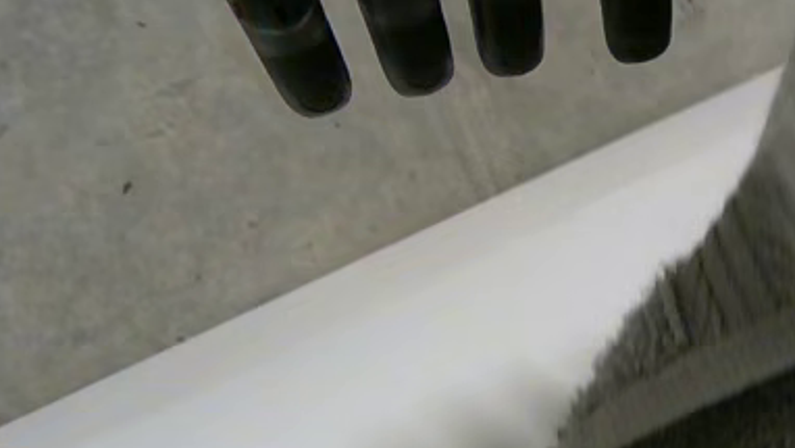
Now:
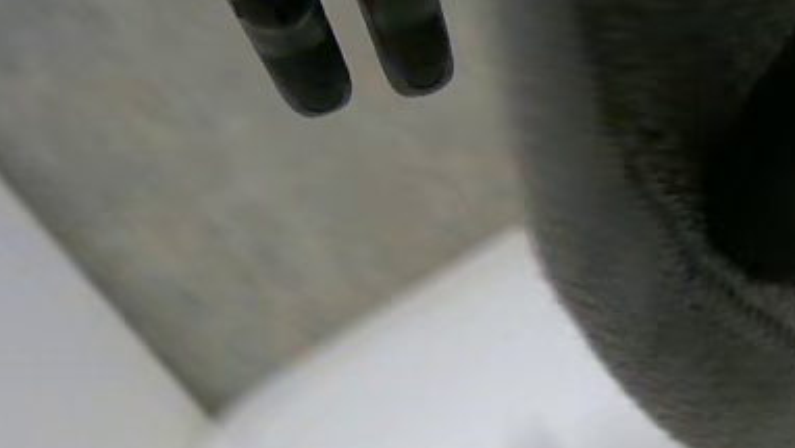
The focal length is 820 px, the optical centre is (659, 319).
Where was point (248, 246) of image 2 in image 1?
out of view
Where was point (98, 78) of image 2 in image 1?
out of view
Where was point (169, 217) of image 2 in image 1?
out of view
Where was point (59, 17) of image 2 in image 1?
out of view
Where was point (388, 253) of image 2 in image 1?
out of view
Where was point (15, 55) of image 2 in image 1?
out of view
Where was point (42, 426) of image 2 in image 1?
out of view
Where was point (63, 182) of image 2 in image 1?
out of view
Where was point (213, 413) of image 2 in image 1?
out of view
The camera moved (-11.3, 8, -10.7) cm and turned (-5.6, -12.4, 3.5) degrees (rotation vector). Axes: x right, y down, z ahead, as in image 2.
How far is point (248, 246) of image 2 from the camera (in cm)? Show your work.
Match in image 1: out of view, so can't triangulate
Estimated depth ≈ 62.8 cm
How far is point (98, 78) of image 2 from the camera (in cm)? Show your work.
Match in image 1: out of view, so can't triangulate
Estimated depth ≈ 57.0 cm
